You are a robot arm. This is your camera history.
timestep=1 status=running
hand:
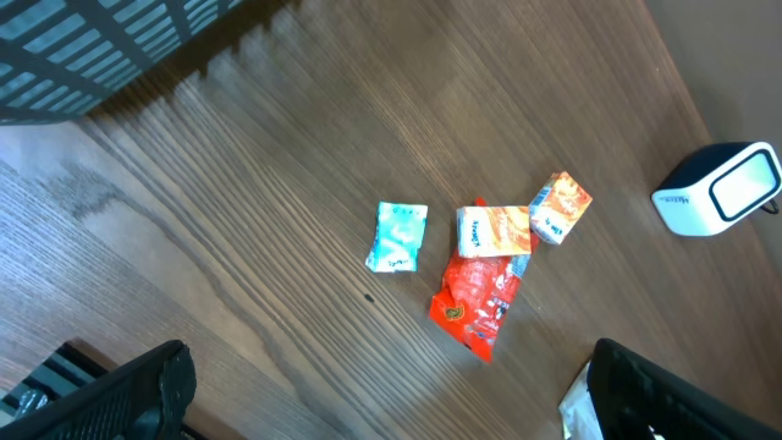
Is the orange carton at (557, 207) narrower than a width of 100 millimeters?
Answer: Yes.
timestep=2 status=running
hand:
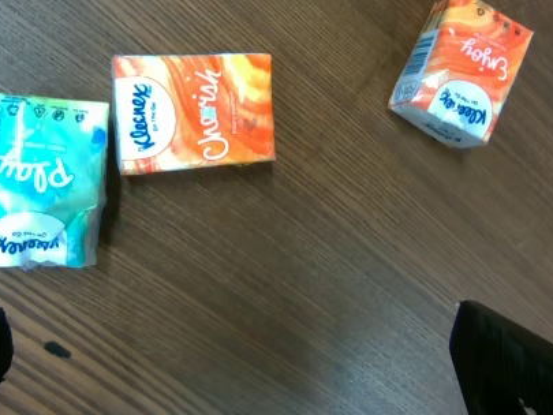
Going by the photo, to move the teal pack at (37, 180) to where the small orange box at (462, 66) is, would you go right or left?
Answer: right
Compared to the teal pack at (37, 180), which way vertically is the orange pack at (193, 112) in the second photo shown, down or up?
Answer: up
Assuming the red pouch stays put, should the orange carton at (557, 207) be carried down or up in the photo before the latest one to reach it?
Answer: down
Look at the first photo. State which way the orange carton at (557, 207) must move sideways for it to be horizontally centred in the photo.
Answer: left
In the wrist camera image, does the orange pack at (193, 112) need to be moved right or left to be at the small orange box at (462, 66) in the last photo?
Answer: right
